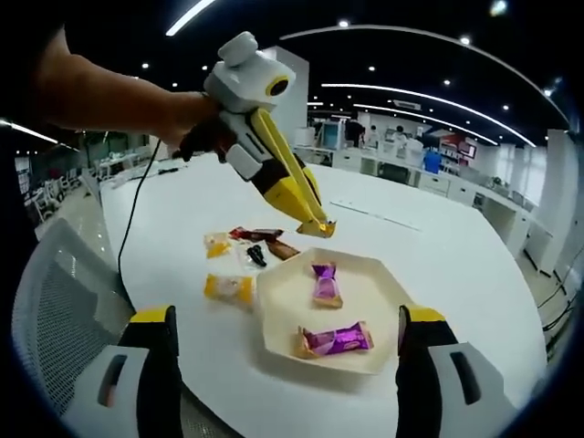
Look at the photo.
From the lens, the spot at 436,307 is about 0.219 m away.
Relative to the camera, the spot at 213,279 sits at a depth of 0.263 m.
Between the spot at 326,349 and the spot at 373,289, the one more in the foreground is the spot at 326,349.
The spot at 213,279 and the spot at 443,290 are 0.393 m apart.
In this image, the depth of the spot at 443,290 is roughly 0.248 m.
Between the spot at 254,268 and the spot at 373,289, the distance is 0.196 m.
The distance from the spot at 436,307 to the spot at 326,349 is 0.205 m.
In this image, the depth of the spot at 254,268 is roughly 0.313 m.
